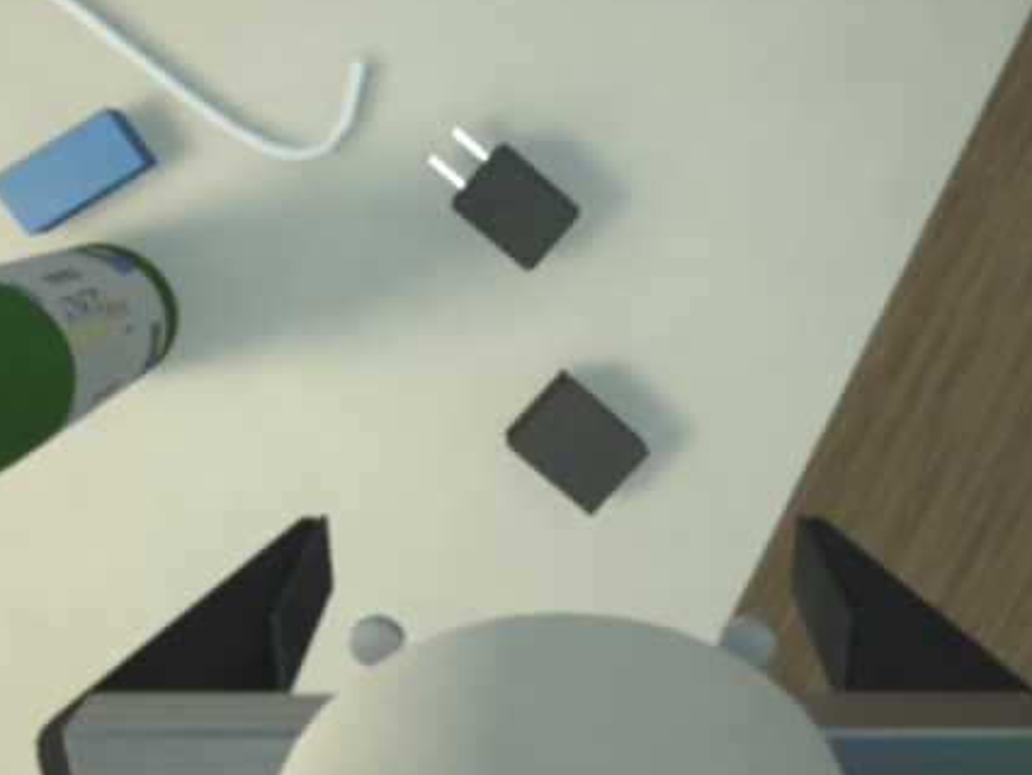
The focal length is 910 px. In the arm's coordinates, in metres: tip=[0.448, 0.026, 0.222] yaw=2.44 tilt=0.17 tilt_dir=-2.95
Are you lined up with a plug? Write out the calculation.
Plug: at (513, 205)
Going straight down, the gripper lands at: (501, 311)
Offset right in the image ≈ 0.004 m
Offset up in the image ≈ 0.042 m
Image right, in the arm's axes = (cos(yaw), sin(yaw)) = (cos(2.44), sin(2.44)) = (-0.764, 0.645)
Image up, in the arm's axes = (-sin(yaw), cos(yaw)) = (-0.645, -0.764)
Move = offset right × image right + offset up × image up = 0.004 × (-0.764, 0.645) + 0.042 × (-0.645, -0.764) = (-0.030, -0.030) m
Goal = tip + move = (0.448, 0.026) + (-0.030, -0.030) = (0.418, -0.004) m
Length of the move = √((-0.030)² + (-0.030)²) = 0.042 m
Lined up (within 0.02 m)? 0.042 ≥ 0.02, so no
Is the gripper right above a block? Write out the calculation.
Block: at (576, 443)
Going straight down, the gripper lands at: (501, 311)
Offset right in the image ≈ 0.027 m
Offset up in the image ≈ -0.048 m
Image right, in the arm's axes = (cos(yaw), sin(yaw)) = (cos(2.44), sin(2.44)) = (-0.764, 0.645)
Image up, in the arm's axes = (-sin(yaw), cos(yaw)) = (-0.645, -0.764)
Move = offset right × image right + offset up × image up = 0.027 × (-0.764, 0.645) + (-0.048) × (-0.645, -0.764) = (0.010, 0.054) m
Goal = tip + move = (0.448, 0.026) + (0.010, 0.054) = (0.458, 0.080) m
Length of the move = √(0.010² + 0.054²) = 0.055 m
Lined up (within 0.02 m)? 0.055 ≥ 0.02, so no
